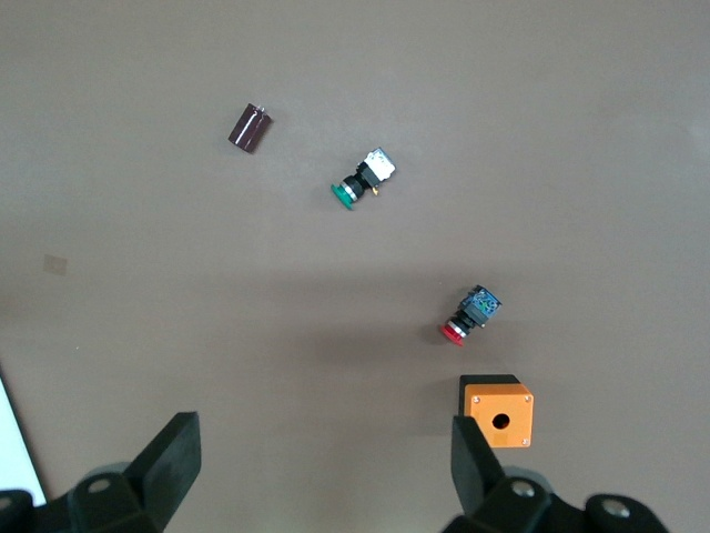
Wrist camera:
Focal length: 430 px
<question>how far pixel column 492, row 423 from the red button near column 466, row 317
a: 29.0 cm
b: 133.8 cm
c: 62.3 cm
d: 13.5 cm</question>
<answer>d</answer>
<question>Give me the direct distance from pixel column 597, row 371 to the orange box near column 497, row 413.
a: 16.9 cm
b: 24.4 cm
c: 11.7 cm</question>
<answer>a</answer>
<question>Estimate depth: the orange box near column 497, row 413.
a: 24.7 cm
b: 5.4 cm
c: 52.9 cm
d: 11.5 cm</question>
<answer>c</answer>
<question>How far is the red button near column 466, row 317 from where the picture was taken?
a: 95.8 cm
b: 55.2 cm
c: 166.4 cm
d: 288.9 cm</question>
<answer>b</answer>
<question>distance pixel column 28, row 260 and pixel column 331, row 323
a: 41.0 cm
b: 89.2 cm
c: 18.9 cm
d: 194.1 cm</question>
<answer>a</answer>
